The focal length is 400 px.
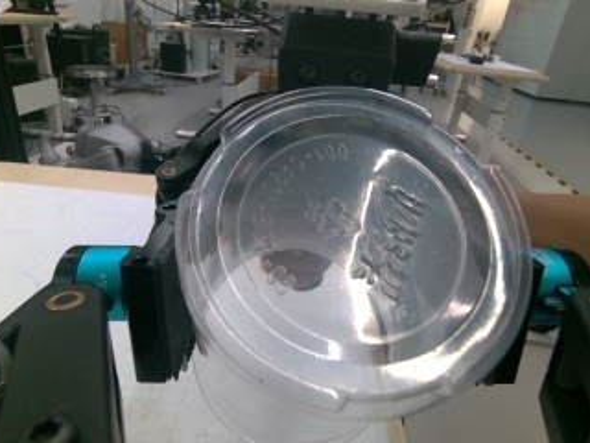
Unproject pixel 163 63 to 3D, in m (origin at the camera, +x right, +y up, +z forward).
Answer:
(-1.529, 1.826, 4.555)

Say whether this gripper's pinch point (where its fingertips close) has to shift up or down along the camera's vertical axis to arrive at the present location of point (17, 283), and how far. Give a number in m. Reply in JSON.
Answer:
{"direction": "down", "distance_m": 0.050}

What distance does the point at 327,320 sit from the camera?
7.8cm

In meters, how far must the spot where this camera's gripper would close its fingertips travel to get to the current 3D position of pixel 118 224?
0.423

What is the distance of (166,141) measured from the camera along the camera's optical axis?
104.25 inches

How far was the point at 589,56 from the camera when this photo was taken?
15.280 ft

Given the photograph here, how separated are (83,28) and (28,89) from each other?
1906mm

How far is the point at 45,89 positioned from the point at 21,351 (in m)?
2.736

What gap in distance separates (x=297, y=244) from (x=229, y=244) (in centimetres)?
1.4

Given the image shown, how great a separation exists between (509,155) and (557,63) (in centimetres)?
234.4

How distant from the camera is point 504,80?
105.86 inches

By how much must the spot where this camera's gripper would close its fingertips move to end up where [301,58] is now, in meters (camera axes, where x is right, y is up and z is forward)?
(-0.002, 0.071, 0.042)

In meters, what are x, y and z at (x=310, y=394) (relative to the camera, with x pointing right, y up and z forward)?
(0.003, -0.030, 0.070)

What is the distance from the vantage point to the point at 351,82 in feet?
0.535

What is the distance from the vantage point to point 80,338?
5.9 centimetres

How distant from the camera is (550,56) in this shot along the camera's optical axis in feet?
15.168

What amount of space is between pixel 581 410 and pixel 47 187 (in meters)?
0.615

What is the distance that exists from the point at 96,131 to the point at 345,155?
211.6 cm

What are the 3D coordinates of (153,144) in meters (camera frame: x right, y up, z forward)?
(-0.740, 0.400, 2.063)

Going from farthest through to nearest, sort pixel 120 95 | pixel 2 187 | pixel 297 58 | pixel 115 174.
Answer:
pixel 120 95, pixel 115 174, pixel 2 187, pixel 297 58

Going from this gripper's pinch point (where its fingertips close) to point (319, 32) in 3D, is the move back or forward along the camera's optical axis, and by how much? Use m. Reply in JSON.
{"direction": "forward", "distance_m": 0.039}

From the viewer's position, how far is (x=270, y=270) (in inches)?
3.17

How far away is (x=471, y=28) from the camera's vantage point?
3976 mm

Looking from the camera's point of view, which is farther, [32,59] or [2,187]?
[32,59]

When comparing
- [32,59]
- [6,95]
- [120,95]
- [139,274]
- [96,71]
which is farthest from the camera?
[120,95]

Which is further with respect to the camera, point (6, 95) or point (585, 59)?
point (585, 59)

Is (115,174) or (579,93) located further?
(579,93)
